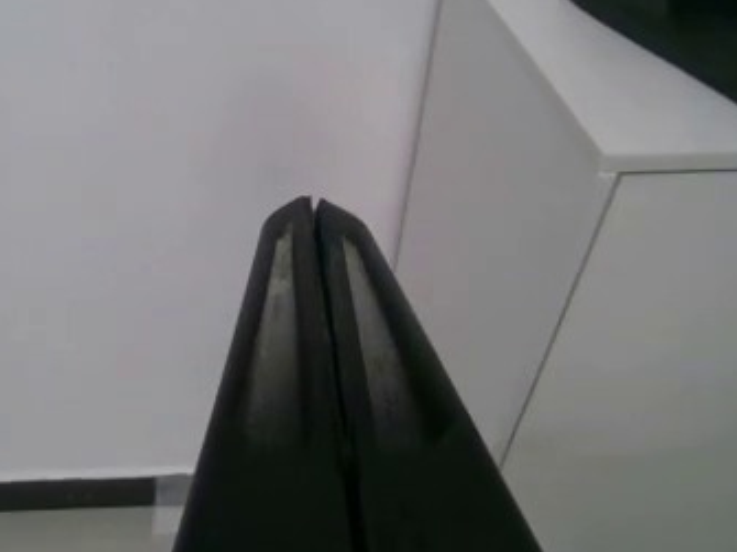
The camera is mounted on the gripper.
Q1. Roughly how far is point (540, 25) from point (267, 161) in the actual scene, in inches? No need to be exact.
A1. 12 inches.

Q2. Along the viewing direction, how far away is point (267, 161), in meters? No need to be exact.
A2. 0.66 meters.

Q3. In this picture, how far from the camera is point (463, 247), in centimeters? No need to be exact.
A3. 56 centimeters.

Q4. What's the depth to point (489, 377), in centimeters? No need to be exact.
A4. 53 centimeters.

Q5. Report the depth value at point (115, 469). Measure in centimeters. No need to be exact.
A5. 95 centimeters.

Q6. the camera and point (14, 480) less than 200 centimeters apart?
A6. Yep.

